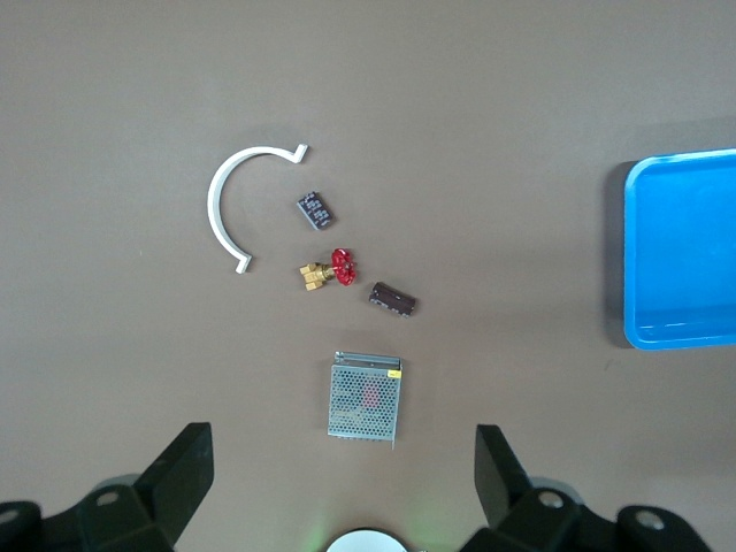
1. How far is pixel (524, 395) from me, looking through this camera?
667 millimeters.
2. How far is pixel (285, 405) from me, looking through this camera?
685 millimeters.
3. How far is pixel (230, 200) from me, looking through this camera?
631 millimeters.
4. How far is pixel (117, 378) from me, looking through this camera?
687 millimeters.
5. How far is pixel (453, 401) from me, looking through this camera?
673 millimeters.
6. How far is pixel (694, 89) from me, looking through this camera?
583 millimeters.
